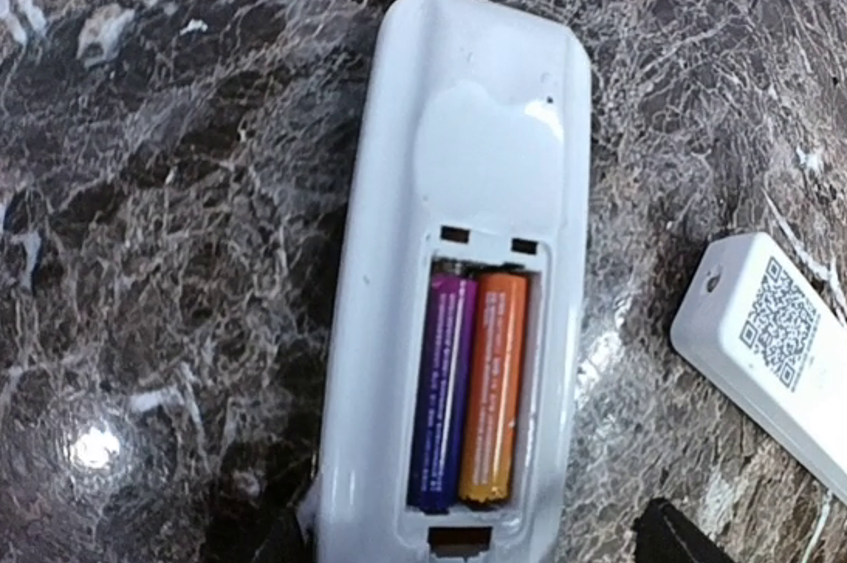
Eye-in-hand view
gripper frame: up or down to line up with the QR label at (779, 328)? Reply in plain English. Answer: In the gripper's own frame, the vertical direction toward the QR label at (779, 328) is up.
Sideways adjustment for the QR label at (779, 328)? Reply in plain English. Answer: The left-right offset of the QR label at (779, 328) with respect to the end effector is 7.9 cm right.
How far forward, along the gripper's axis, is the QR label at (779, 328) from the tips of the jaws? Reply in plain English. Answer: Measured along the approach axis, the fingertips are short of the QR label at (779, 328) by 3.8 cm.
